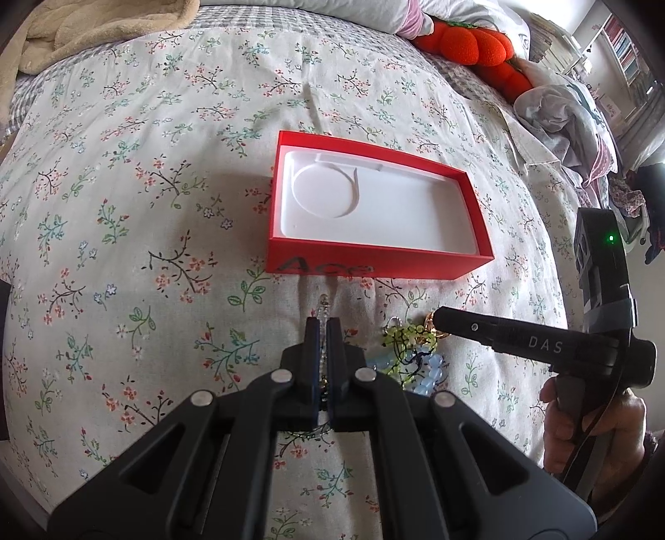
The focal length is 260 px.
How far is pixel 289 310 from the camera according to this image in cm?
18.5

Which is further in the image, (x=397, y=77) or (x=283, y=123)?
(x=397, y=77)

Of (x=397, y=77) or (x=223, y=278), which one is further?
(x=397, y=77)

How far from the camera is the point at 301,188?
0.181 m

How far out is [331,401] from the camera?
71 millimetres

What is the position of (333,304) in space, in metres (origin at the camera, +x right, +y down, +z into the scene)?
(0.009, 0.032, 0.195)

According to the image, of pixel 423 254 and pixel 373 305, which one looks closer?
pixel 423 254

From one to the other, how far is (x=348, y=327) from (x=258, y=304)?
69 mm

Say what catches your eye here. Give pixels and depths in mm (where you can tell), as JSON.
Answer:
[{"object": "floral bedspread", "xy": [124, 207], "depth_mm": 170}, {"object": "red box", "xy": [374, 266], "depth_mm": 182}, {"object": "clear bead bracelet", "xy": [322, 305]}]

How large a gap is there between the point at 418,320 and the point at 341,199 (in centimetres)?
11.8

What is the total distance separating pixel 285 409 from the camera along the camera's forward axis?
0.067m

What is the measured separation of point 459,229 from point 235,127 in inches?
9.41

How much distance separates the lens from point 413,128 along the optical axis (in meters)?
0.328

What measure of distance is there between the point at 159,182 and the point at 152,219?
0.135 feet

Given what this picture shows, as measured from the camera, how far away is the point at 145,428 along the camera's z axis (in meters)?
0.119

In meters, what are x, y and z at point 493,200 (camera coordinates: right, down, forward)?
(0.252, -0.089, 0.305)

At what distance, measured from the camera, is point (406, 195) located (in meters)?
0.203

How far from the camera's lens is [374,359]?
179 mm
